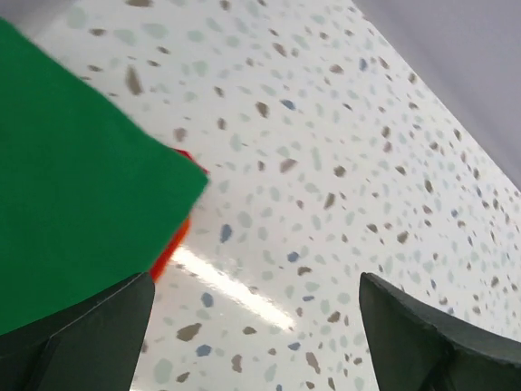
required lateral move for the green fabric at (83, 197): left
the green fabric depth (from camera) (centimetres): 27.2
